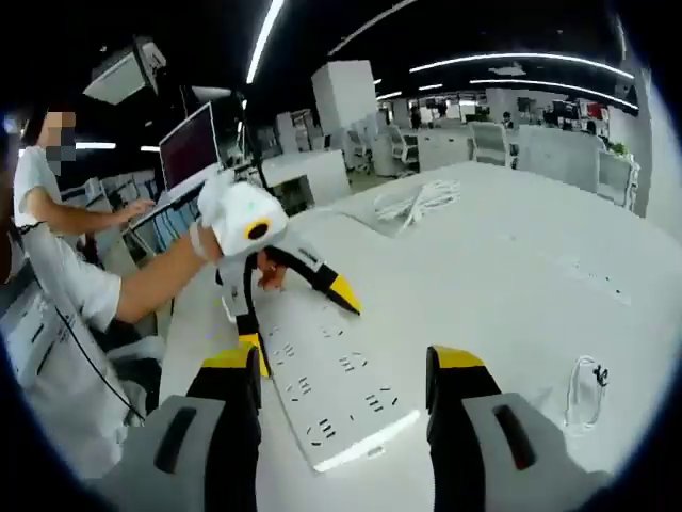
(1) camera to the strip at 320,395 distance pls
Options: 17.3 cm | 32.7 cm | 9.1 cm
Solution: 17.3 cm
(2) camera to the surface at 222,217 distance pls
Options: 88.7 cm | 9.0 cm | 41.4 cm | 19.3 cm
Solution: 19.3 cm
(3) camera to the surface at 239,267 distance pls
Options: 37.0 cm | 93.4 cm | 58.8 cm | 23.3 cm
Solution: 23.3 cm
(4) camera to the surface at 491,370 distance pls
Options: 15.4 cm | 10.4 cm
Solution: 15.4 cm
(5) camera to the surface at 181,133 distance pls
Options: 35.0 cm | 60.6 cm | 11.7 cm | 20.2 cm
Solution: 60.6 cm
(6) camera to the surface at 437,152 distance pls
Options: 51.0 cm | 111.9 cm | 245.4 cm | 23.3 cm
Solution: 245.4 cm
